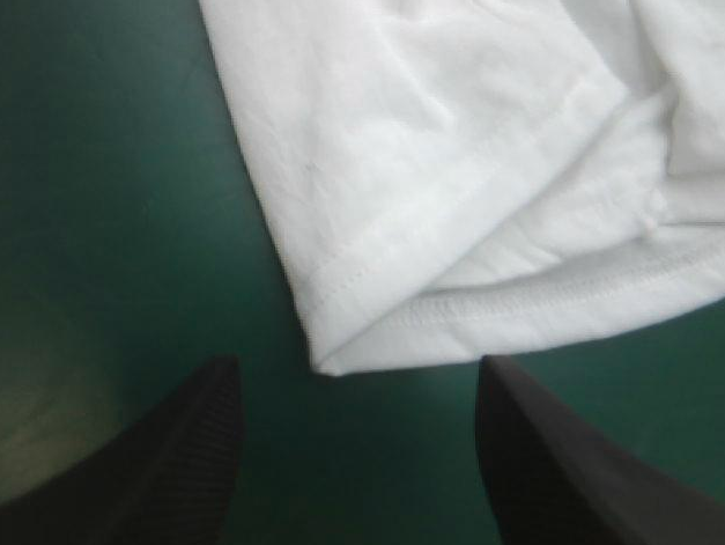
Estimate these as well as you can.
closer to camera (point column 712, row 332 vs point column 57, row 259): point column 57, row 259
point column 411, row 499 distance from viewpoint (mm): 161
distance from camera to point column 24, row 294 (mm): 146
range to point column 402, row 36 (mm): 155
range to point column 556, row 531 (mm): 80
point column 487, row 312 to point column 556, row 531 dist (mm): 86
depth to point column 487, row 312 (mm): 162
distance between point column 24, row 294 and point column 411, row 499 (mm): 115
